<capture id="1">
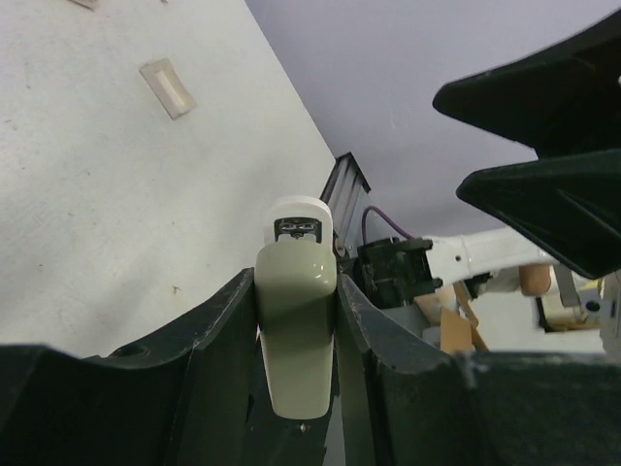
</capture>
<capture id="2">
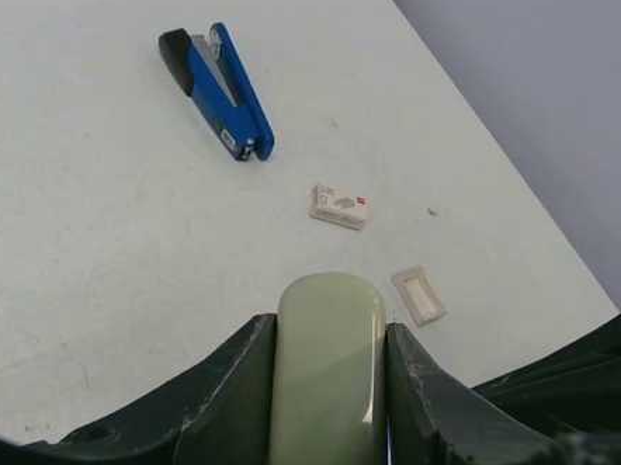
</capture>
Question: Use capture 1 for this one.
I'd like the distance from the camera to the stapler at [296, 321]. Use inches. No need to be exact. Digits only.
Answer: 5

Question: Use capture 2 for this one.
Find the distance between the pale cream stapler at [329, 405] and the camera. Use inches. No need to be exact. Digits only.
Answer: 5

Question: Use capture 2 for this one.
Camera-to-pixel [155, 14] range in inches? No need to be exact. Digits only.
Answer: 23

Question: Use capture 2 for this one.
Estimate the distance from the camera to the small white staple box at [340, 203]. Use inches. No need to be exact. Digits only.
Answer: 21

